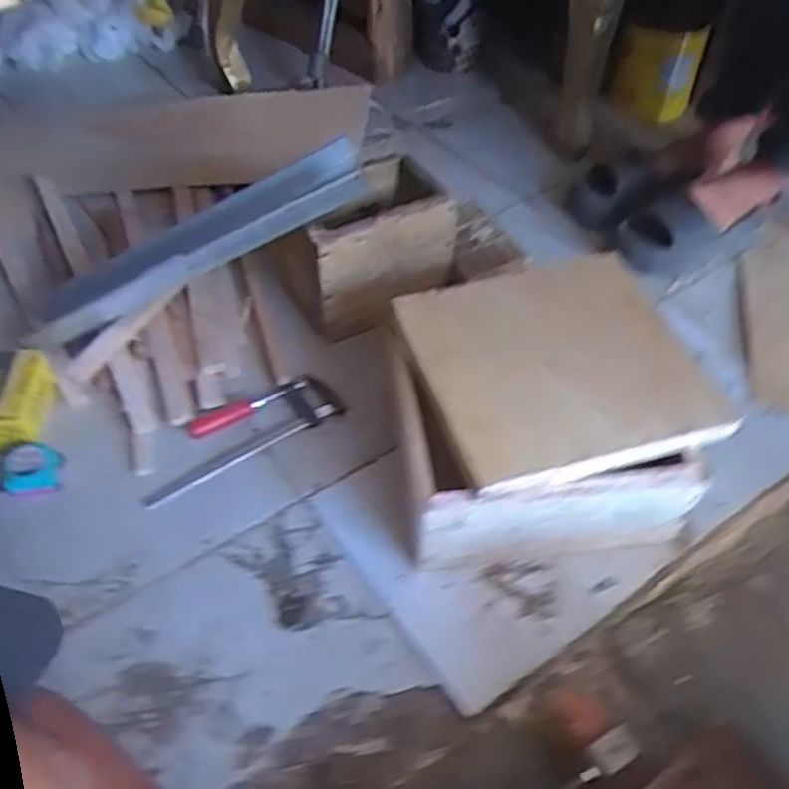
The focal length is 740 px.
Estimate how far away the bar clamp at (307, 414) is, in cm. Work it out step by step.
Edges: (143, 500), (341, 399)
Physical size ≈ 26.4 cm
Apparent size = sqrt((341 - 143)^2 + (500 - 399)^2) = 222 px
Depth = focal length * physical size / apparent size = 740 * 26.4 / 222 = 88.0 cm
